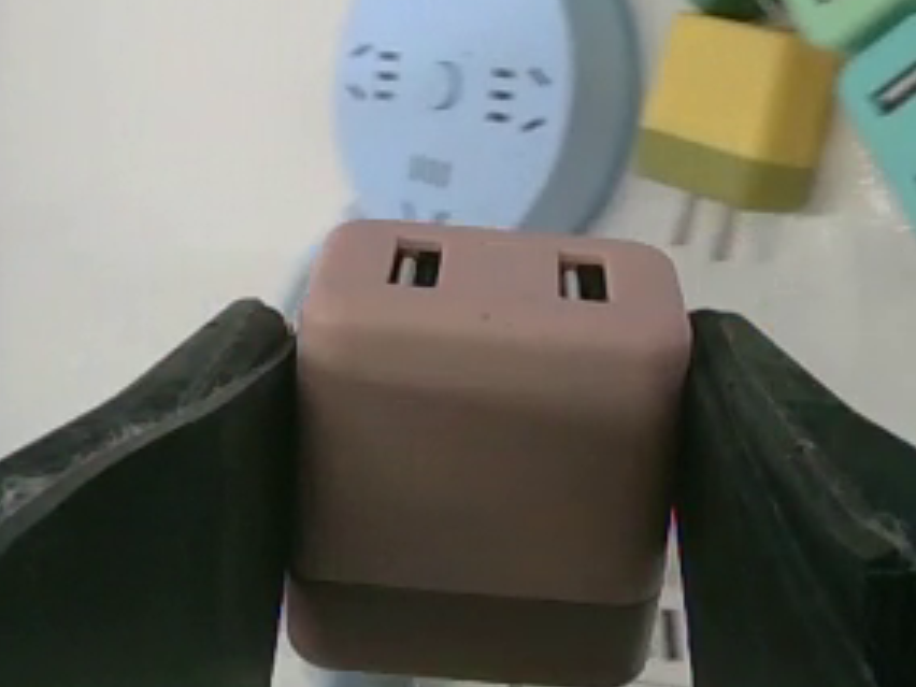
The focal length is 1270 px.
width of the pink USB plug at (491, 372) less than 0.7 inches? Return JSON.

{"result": false}

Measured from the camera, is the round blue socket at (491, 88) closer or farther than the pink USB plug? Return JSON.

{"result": "farther"}

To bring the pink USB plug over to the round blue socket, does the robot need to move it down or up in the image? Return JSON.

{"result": "up"}

